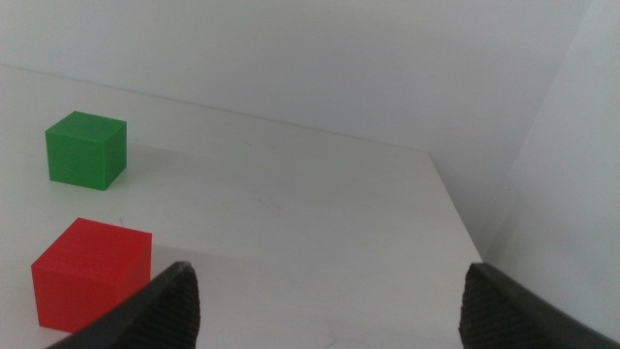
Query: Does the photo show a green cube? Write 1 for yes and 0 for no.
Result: 1
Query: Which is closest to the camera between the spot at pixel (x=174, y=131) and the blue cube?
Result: Not in the image
